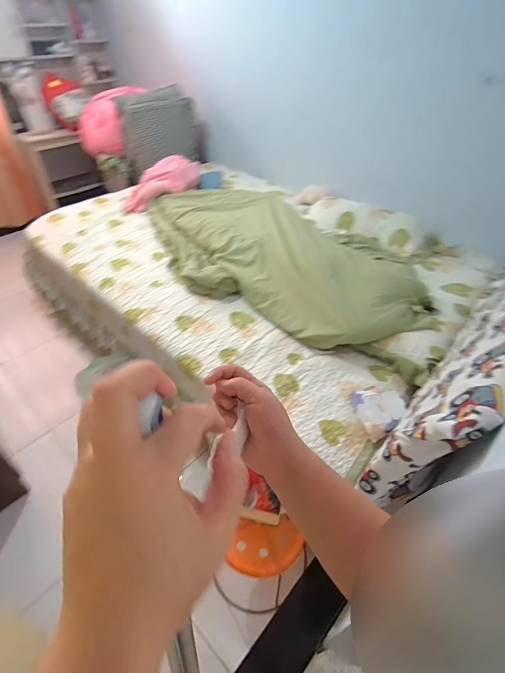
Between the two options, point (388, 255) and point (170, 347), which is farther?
point (388, 255)

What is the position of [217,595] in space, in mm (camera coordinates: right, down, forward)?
(-114, 851, 1153)

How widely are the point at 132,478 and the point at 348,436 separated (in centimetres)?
92.4

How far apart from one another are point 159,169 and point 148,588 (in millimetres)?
2434

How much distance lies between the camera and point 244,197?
2.23 metres

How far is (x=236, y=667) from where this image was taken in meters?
1.03

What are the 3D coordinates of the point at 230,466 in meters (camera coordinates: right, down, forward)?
(-0.012, 0.071, 0.191)

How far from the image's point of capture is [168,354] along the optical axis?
1306 millimetres

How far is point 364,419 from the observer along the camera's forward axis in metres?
1.03

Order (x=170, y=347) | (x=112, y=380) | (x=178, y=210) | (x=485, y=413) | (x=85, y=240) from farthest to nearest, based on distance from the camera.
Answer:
(x=178, y=210), (x=85, y=240), (x=170, y=347), (x=485, y=413), (x=112, y=380)

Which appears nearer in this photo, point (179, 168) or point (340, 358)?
point (340, 358)

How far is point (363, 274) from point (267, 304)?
0.37 metres

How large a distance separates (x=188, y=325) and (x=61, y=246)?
3.069 feet

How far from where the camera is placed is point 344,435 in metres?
1.00

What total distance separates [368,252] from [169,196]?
1.21 meters

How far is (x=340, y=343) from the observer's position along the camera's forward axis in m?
1.22

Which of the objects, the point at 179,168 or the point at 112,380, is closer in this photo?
the point at 112,380

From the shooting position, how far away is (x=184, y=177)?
210.0cm

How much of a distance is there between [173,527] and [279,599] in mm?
1245

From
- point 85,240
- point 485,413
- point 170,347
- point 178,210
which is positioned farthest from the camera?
point 178,210

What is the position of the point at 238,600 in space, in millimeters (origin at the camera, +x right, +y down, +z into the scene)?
(-46, 861, 1146)

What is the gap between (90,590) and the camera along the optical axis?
156 millimetres

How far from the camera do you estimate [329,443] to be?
1.00 meters
